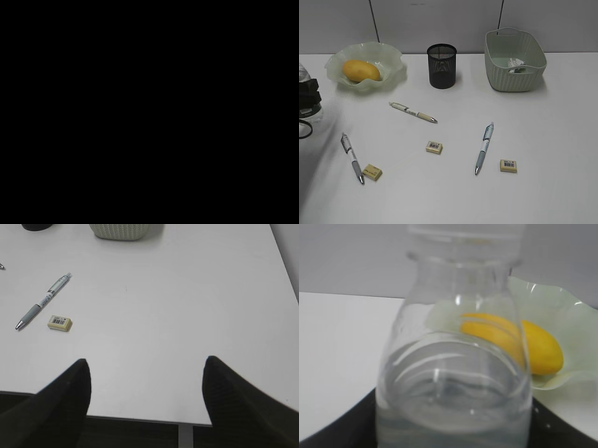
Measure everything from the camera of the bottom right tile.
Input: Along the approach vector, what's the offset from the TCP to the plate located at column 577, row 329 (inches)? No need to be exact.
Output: 8 in
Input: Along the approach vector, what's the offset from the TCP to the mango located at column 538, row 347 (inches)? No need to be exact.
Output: 6 in
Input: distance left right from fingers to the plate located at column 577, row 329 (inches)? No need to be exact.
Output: 7 in to the right
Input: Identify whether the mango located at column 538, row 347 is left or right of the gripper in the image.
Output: right
